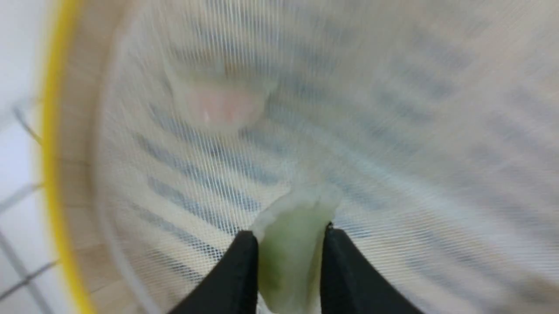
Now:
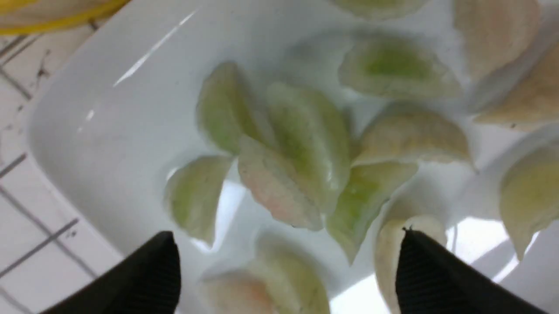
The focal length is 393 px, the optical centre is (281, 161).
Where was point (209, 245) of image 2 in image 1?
out of view
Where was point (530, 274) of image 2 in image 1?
out of view
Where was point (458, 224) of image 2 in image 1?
out of view
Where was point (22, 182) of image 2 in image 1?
out of view
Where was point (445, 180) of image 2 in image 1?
out of view
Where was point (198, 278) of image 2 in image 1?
out of view
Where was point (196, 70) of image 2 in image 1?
out of view
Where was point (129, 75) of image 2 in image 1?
out of view
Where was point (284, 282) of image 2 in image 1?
out of view
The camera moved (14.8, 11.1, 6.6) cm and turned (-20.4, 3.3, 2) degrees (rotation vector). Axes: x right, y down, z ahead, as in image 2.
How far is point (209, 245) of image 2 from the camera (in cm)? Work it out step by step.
Same point in image 1: out of view, so can't triangulate
Depth ≈ 19.6 cm
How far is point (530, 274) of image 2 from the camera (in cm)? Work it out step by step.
Same point in image 1: out of view, so can't triangulate
Depth ≈ 21.5 cm
